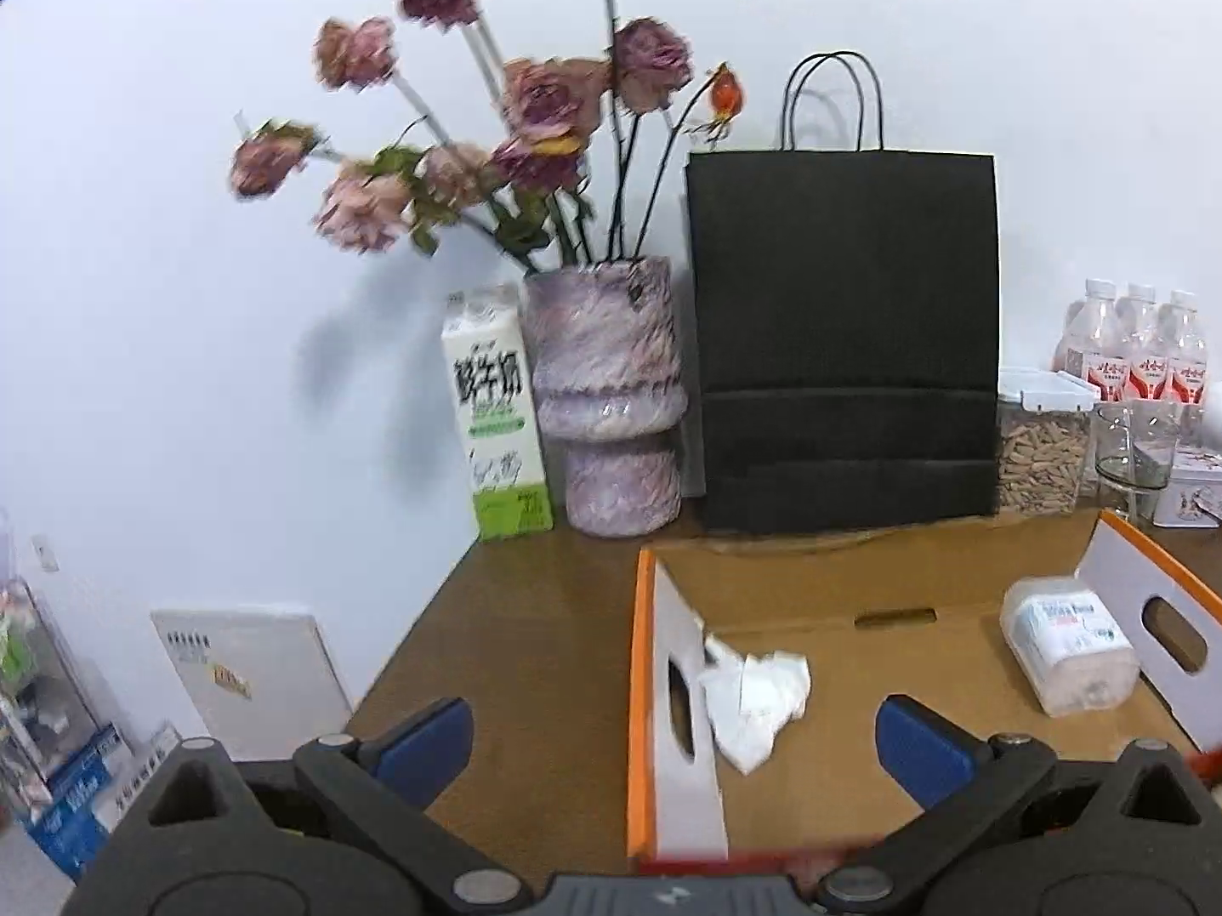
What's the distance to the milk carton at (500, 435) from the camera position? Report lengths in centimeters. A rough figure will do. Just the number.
55
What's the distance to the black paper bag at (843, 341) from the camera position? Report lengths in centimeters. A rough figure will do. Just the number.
48
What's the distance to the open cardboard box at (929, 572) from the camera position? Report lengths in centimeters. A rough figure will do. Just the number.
40
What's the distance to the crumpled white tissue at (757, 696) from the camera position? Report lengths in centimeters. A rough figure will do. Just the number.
33
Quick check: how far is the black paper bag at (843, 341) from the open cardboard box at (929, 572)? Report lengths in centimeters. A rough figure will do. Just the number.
20
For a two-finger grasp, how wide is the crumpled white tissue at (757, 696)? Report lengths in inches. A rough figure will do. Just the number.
2
